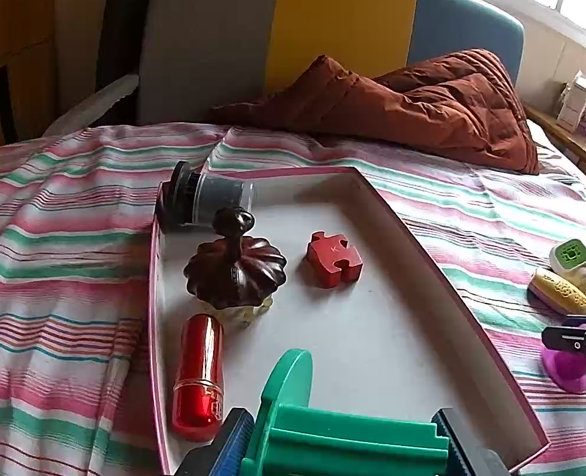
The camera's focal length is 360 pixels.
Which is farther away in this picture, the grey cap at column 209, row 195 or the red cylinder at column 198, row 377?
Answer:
grey cap
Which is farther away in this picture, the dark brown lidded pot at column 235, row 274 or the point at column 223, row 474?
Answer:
dark brown lidded pot at column 235, row 274
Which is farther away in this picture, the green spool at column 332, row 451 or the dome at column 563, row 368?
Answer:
dome
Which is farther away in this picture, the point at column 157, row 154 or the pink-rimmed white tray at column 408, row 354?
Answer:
point at column 157, row 154
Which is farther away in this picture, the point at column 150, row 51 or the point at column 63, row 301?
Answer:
point at column 150, row 51
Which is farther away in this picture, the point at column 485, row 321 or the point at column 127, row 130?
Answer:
point at column 127, row 130
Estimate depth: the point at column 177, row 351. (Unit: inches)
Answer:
8
